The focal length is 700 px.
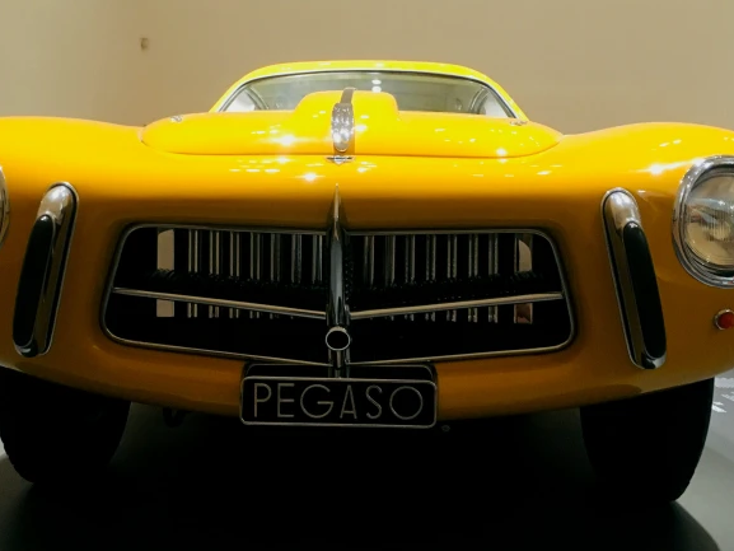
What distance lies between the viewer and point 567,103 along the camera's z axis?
6.15 m

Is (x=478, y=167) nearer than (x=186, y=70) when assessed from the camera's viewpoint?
Yes

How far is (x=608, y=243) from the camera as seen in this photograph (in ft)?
3.97

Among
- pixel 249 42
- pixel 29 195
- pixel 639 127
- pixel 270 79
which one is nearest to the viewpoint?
pixel 29 195

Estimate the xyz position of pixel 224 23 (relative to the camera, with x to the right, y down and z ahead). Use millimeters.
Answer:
(-1231, -2174, 6096)

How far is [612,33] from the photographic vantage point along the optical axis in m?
6.11

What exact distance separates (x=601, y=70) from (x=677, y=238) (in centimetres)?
540

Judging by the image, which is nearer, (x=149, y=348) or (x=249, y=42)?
(x=149, y=348)

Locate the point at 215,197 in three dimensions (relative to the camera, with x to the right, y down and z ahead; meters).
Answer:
(-0.26, -0.13, 1.20)

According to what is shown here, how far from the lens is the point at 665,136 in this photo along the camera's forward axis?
1355 mm

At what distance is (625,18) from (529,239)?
5.39 m

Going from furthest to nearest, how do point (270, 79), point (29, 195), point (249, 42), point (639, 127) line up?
point (249, 42) > point (270, 79) > point (639, 127) > point (29, 195)

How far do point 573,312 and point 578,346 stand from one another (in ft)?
0.21

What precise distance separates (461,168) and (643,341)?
0.43 metres

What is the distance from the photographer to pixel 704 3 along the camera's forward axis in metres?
6.15

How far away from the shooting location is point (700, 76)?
6.20 meters

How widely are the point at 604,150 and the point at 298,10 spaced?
5.28m

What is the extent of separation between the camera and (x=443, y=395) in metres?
1.26

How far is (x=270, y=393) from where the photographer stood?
122 centimetres

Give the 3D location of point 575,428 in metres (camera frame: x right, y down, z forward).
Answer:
(0.64, 0.47, 2.18)

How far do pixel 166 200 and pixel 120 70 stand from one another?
5.18 meters

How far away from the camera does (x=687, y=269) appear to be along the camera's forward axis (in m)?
1.22

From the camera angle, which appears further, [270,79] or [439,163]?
[270,79]
